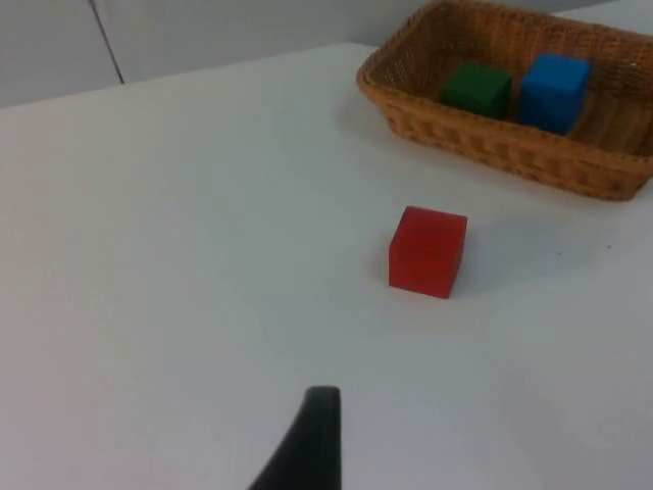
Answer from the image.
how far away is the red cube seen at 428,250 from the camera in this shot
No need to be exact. ~467 mm
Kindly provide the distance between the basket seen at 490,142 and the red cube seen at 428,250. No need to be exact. ~153 mm
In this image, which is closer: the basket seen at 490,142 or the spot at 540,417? The spot at 540,417
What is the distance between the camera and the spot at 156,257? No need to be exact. ~552 mm
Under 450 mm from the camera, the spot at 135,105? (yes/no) No
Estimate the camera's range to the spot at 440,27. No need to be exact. ~685 mm
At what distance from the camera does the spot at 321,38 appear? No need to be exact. ~754 mm
